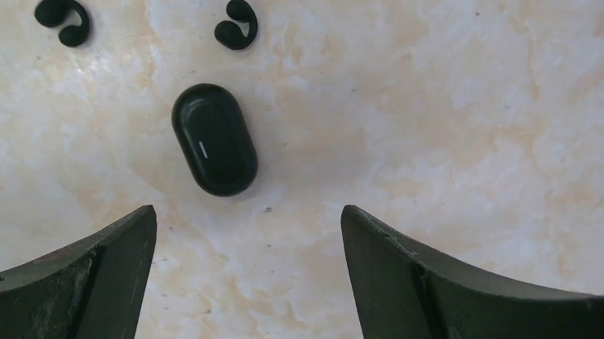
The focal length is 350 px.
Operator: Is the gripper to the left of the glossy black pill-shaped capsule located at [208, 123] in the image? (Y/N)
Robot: N.
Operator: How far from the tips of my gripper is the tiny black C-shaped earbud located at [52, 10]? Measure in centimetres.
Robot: 15.0 cm.
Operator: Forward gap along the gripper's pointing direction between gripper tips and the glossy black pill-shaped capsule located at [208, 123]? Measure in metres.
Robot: 0.064 m.
